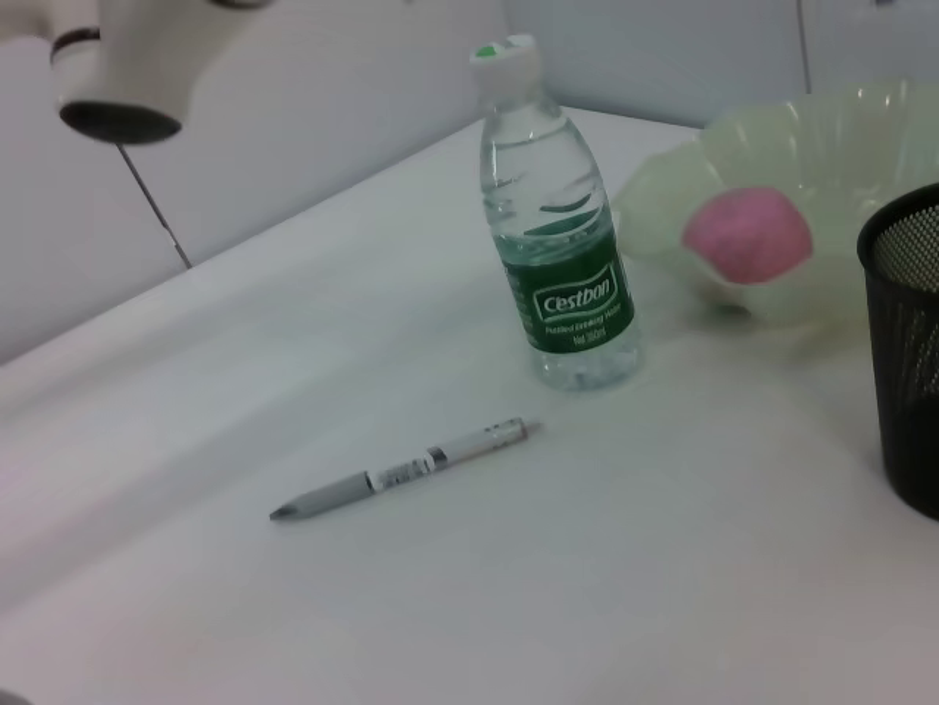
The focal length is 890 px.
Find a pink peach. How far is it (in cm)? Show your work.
Pixel: (747, 237)
Edge pixels: (710, 262), (794, 206)
Size in the image = sqrt((794 - 710)^2 + (262 - 206)^2) = 101 px
True size: about 5.3 cm
Depth = focal length * true size / size in the image = 890 * 5.3 / 101 = 46.7 cm
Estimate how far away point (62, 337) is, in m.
0.775
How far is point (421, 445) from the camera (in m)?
0.483
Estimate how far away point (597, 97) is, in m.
0.837
